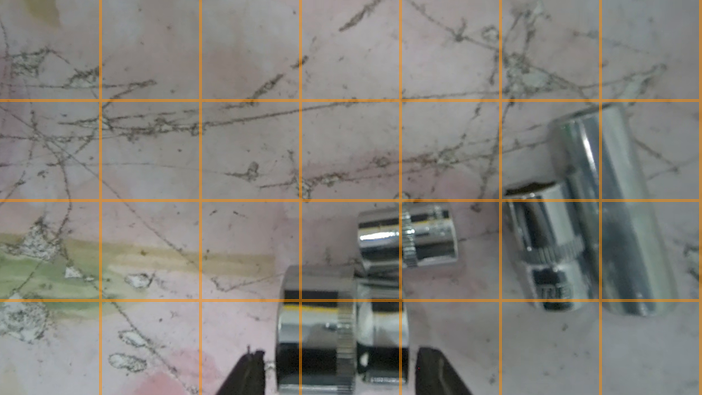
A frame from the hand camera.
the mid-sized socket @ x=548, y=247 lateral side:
Right
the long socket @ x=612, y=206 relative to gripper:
6.6 centimeters to the right, 3.7 centimeters up and 1.4 centimeters forward
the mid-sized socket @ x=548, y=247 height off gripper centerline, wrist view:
2.8 centimeters up
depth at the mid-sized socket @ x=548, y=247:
9.3 centimeters
